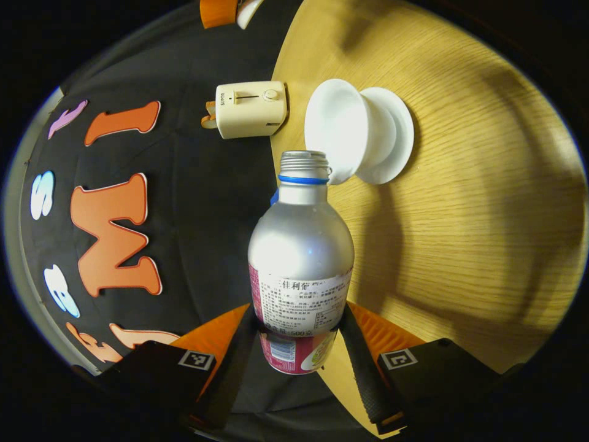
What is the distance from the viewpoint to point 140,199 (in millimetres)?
430

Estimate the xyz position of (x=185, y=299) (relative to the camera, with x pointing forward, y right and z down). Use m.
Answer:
(0.458, -0.313, 0.252)

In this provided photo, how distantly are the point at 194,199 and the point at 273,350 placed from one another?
1.667 ft

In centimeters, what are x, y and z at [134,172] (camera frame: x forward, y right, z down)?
(42.1, -47.2, -16.7)

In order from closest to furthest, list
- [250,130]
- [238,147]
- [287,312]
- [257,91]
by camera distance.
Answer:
1. [287,312]
2. [257,91]
3. [250,130]
4. [238,147]

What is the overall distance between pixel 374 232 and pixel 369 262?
1.63 inches

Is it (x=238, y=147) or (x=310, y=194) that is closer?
(x=310, y=194)

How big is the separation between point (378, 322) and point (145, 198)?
602 millimetres

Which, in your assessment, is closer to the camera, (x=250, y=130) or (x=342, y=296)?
(x=342, y=296)

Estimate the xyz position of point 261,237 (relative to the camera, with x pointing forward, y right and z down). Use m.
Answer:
(0.097, -0.017, 0.010)

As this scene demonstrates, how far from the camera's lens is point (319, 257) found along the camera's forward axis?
0.089 meters

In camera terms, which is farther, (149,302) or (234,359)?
(149,302)

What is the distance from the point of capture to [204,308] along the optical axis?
475 millimetres

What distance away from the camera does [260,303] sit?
0.103 metres

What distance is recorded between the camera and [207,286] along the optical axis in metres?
0.488

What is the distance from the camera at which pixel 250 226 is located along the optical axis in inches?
21.89

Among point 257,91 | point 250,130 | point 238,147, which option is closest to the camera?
point 257,91

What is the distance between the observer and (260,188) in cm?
57.5

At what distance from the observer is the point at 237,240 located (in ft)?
1.763

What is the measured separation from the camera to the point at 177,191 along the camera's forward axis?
19.29 inches

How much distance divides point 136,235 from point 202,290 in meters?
0.260

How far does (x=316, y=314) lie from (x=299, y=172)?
85 mm

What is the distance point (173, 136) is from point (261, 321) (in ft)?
1.802
